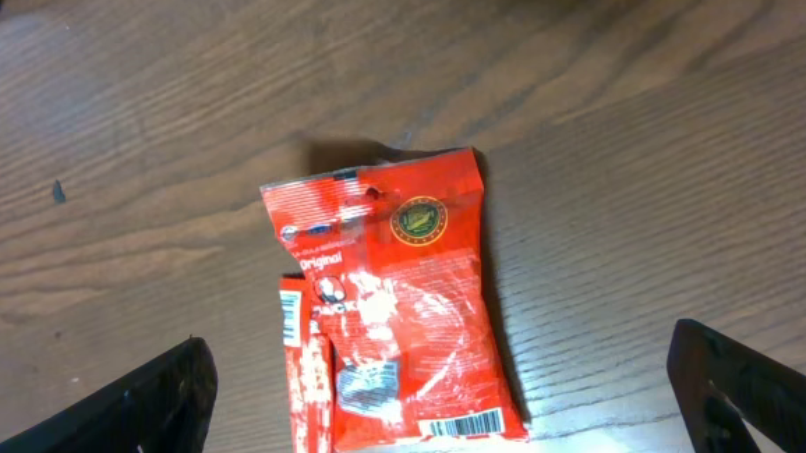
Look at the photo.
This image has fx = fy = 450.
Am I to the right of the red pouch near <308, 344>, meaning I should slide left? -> Yes.
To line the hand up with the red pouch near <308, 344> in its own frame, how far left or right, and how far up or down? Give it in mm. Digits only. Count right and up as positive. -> (-73, -118)
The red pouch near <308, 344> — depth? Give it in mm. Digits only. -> 270
